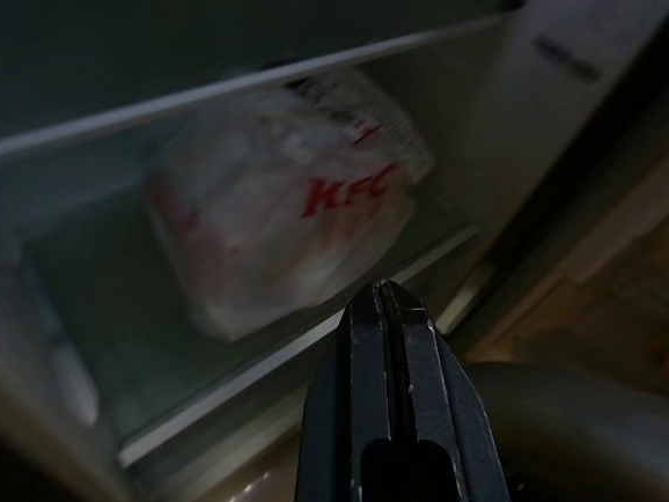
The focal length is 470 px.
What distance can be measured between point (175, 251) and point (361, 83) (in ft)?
0.797

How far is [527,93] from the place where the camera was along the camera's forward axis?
40.9 centimetres

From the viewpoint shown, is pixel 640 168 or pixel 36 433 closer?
pixel 36 433

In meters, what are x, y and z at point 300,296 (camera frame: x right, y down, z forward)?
(-0.029, 0.039, 0.402)

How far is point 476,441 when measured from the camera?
67 mm

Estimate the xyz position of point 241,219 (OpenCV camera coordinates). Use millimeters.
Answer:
(-67, -23, 338)

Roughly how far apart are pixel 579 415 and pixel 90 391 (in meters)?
0.324

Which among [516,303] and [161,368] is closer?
[161,368]

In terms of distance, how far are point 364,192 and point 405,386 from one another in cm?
33.3

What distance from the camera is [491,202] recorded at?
491 millimetres

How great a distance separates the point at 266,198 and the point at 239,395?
156 mm

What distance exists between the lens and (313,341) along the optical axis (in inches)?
15.67

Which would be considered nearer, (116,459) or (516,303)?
(116,459)

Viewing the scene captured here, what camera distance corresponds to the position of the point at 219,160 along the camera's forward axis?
0.335 metres

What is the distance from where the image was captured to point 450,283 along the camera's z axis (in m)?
0.595

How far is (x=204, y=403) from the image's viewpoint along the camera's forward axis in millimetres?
354

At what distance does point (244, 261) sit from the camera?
13.83 inches

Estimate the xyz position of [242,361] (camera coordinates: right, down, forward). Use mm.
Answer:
(-75, 90, 382)

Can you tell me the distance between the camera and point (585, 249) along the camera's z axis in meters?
0.437

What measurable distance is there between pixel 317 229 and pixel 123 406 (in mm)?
197

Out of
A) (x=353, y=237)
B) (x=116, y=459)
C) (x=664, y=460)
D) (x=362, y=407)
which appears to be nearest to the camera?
(x=362, y=407)

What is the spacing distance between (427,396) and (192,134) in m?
0.337

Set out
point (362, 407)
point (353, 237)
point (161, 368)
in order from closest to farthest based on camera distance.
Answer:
point (362, 407) → point (161, 368) → point (353, 237)
